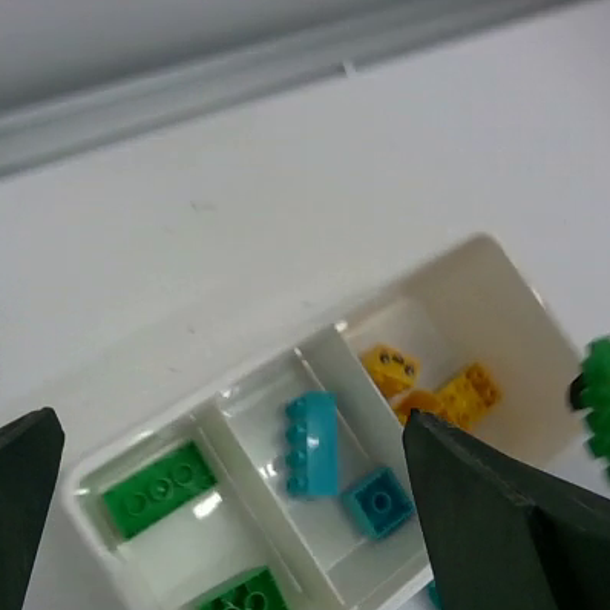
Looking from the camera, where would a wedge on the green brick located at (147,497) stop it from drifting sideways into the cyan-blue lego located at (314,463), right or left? right
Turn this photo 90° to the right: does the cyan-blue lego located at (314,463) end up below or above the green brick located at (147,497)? below
